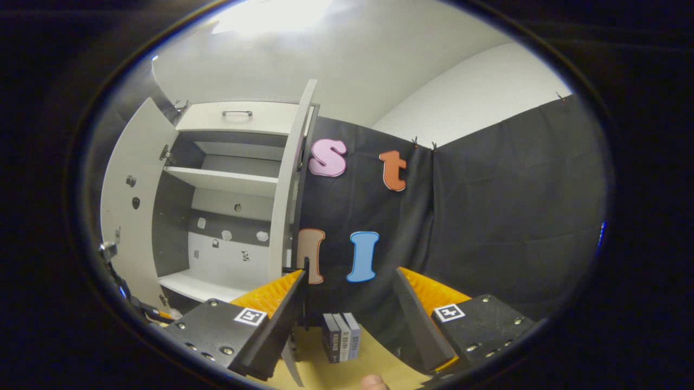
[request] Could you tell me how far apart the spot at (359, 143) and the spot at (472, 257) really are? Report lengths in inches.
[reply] 33.9 in
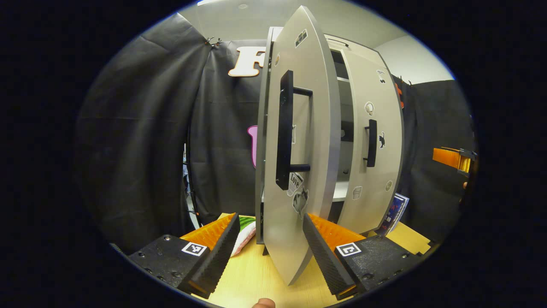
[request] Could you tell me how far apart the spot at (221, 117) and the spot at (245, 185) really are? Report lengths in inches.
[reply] 17.4 in
